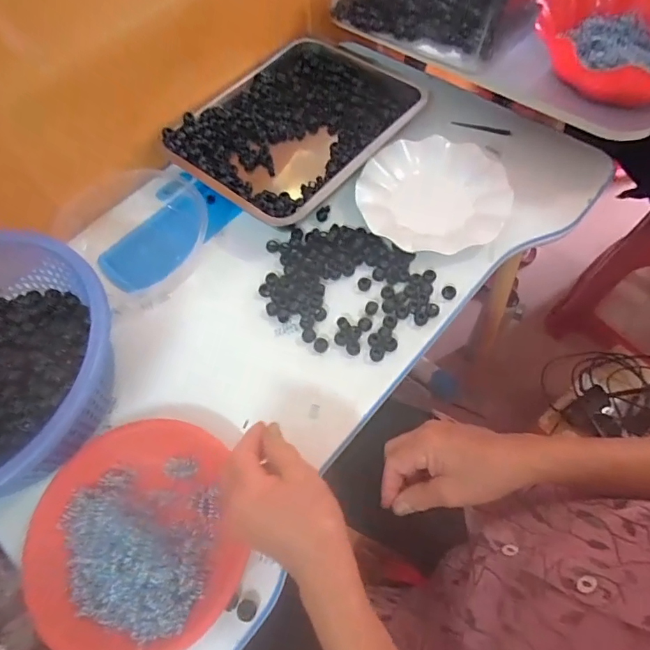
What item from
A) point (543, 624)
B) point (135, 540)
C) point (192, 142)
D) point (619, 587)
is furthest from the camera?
point (192, 142)

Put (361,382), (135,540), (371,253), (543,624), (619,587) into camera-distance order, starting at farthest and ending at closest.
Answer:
(371,253), (361,382), (135,540), (543,624), (619,587)

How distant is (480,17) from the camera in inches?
24.75

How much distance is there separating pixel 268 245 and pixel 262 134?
0.623ft

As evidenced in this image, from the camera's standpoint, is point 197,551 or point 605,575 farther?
point 197,551

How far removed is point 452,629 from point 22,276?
548 mm

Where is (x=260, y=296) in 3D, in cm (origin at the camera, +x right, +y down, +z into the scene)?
(-7.4, -3.3, 53.5)

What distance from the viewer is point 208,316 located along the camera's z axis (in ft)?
1.735

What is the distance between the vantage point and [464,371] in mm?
1115

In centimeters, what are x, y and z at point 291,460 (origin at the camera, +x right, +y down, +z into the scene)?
(-2.7, 10.6, 36.3)

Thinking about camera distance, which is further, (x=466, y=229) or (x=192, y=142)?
(x=192, y=142)

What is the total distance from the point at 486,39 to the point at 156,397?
619mm

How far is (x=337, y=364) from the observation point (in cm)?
49.5

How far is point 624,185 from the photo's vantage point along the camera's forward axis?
906 mm

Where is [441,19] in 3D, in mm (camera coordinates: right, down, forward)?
(158, -413, 625)

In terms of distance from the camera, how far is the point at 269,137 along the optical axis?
2.130ft

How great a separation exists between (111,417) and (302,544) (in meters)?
0.264

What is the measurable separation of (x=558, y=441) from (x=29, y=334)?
51.3 cm

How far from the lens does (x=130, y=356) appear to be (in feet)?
1.681

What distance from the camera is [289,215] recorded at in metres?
0.536

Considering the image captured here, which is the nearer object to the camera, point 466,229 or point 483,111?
point 466,229

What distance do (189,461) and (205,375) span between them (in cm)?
9.3

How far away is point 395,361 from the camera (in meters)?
0.489
